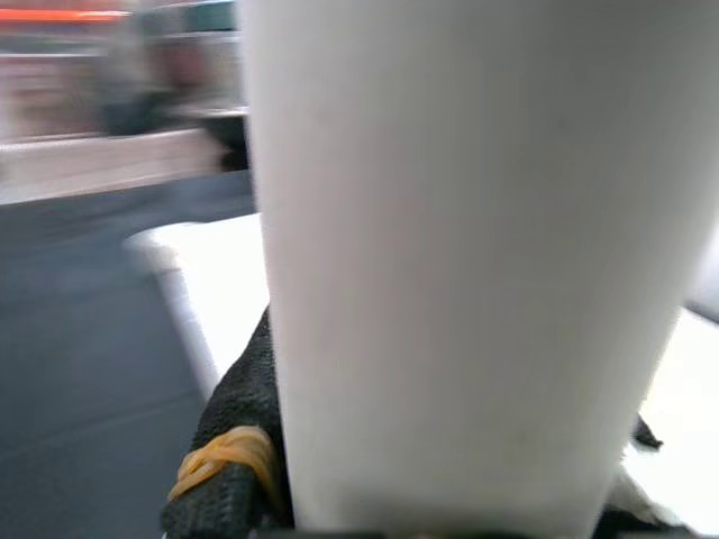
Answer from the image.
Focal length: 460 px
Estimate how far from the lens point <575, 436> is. 5.8 centimetres
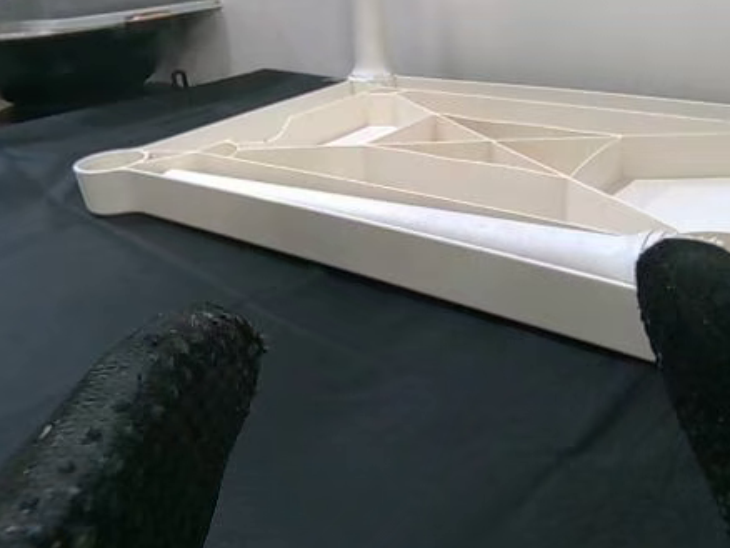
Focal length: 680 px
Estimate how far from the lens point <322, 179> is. 40.9 centimetres
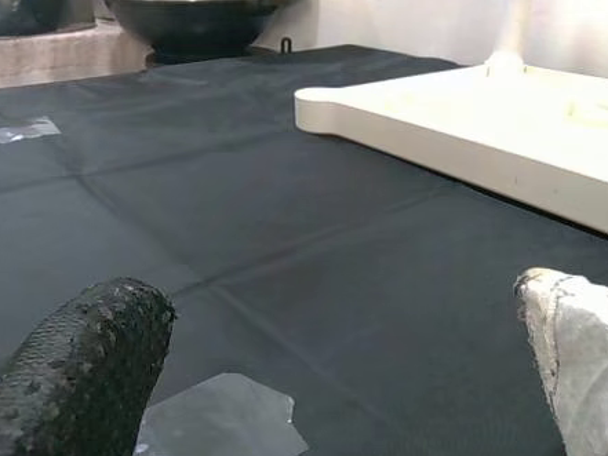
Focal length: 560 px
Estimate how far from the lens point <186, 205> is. 39.8 centimetres
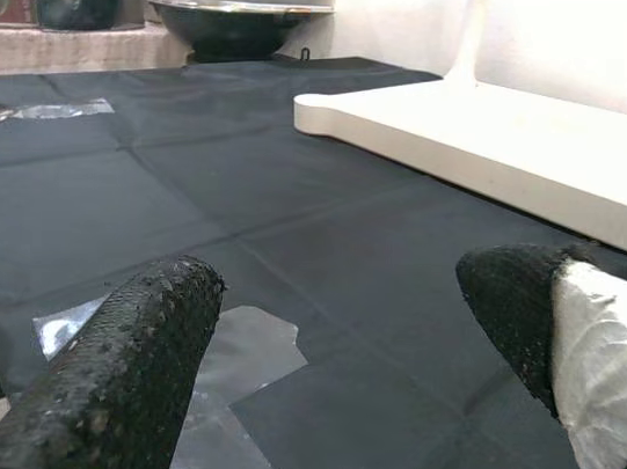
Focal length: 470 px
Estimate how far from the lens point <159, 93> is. 59.7 centimetres
